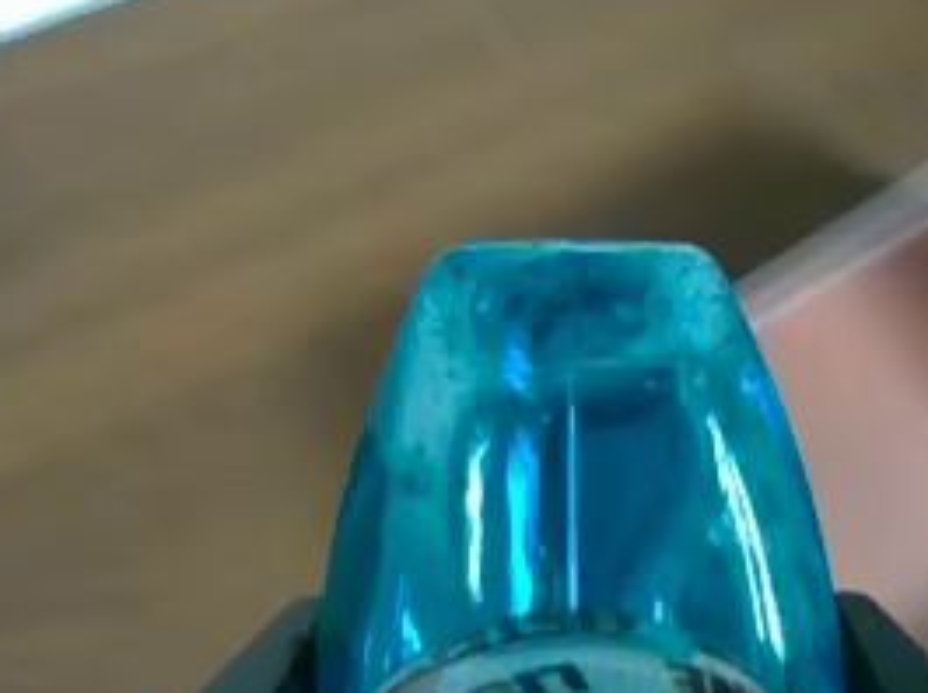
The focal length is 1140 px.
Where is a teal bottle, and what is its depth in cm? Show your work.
Pixel: (576, 498)
Edges: (346, 498), (812, 505)
Apparent span = sqrt((812 - 346)^2 + (505 - 498)^2) = 466 px
Actual span ≈ 3.4 cm
Depth = focal length * actual span / apparent span = 1140 * 3.4 / 466 = 8.3 cm
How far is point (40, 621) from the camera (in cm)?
35.6
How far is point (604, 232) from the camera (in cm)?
42.2
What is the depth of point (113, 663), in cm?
35.6
